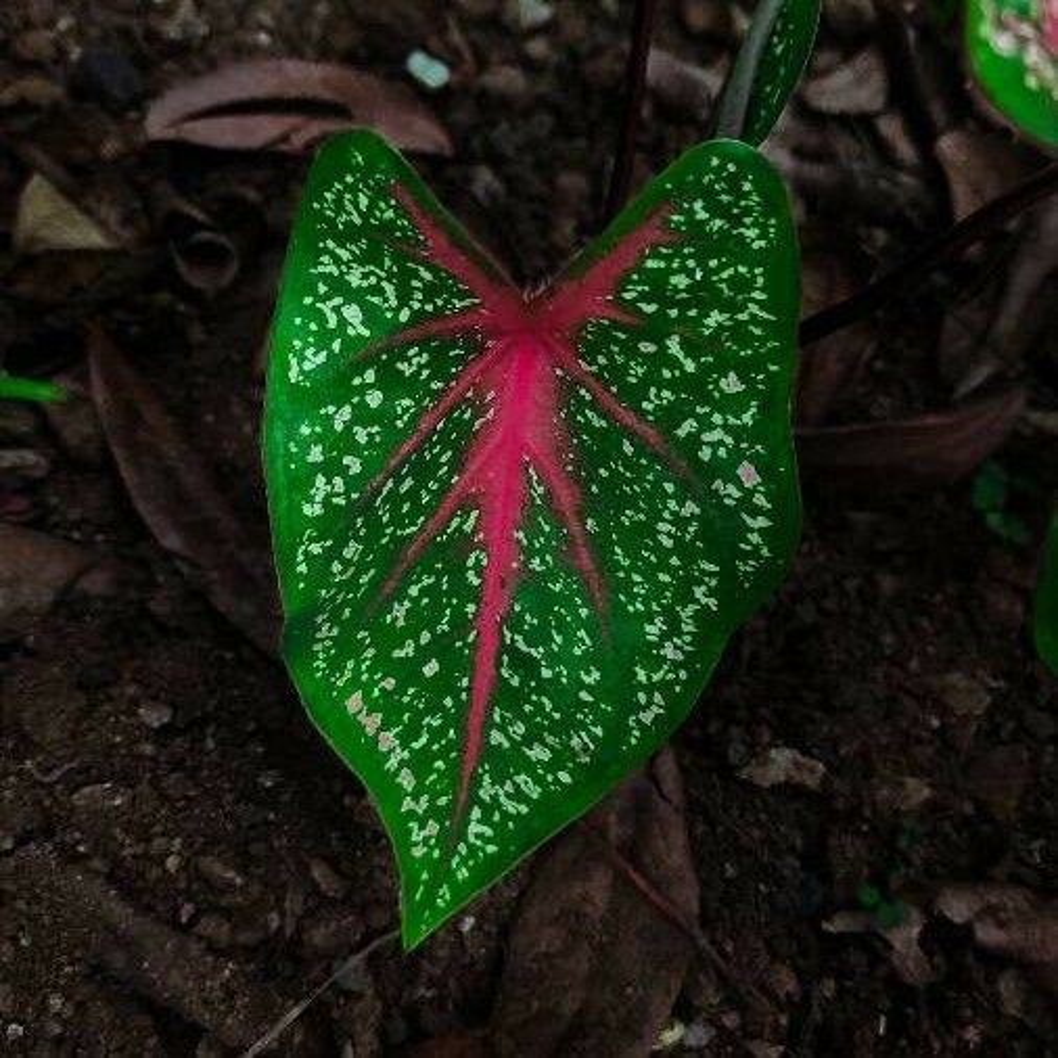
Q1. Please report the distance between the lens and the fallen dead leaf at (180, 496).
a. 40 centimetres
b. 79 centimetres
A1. a

